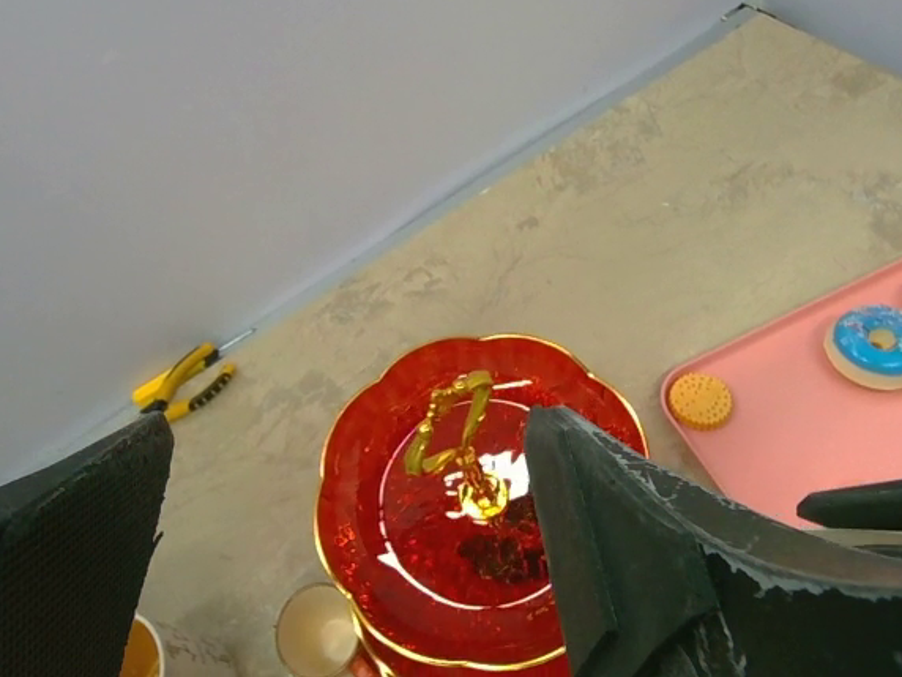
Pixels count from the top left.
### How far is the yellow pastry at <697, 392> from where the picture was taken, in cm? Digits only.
55.1

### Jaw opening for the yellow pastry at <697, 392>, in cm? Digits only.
5.0

